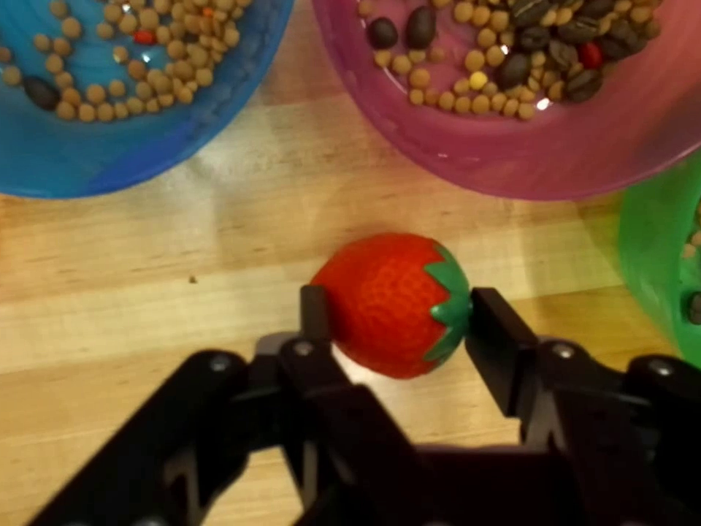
What distance is the strawberry at pixel 382,303 from the camera at?
=> 5.9 in
So how far away from us is the green bowl at pixel 655,256 in this picture?
=> 6.1 in
how far is the point at 461,103 from the green bowl at pixel 655,256 in real life
=> 2.7 in
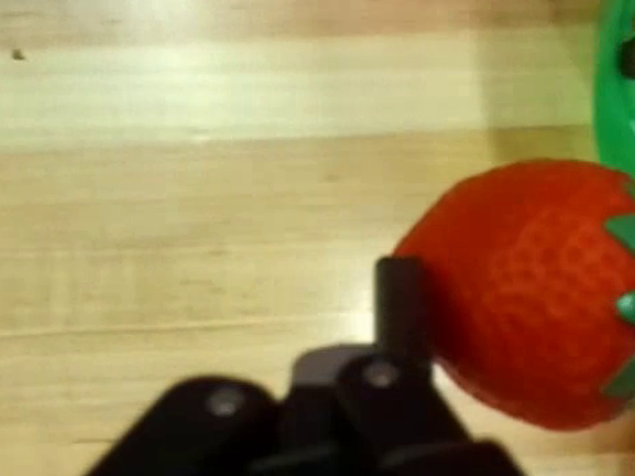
What distance is the strawberry at pixel 531,297 from the camera at?
=> 5.8 in
So how far away from us is the point at 305,121 in this picture?
=> 10.1 in
how far is the point at 375,221 from the strawberry at pixel 531,297 in real life
=> 4.8 in
